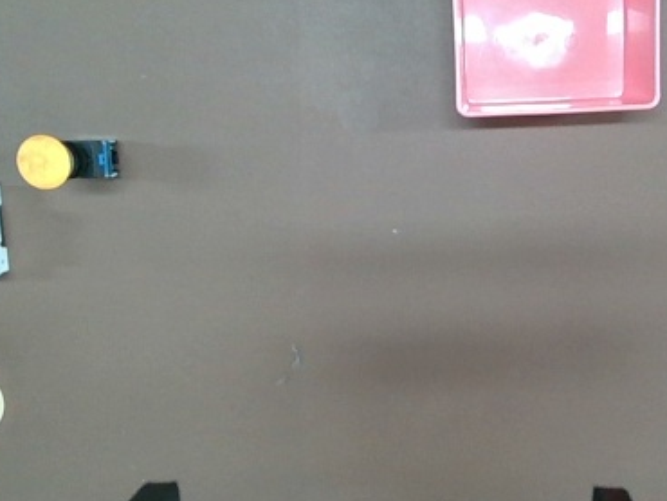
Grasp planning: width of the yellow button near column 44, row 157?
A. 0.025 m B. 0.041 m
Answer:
B. 0.041 m
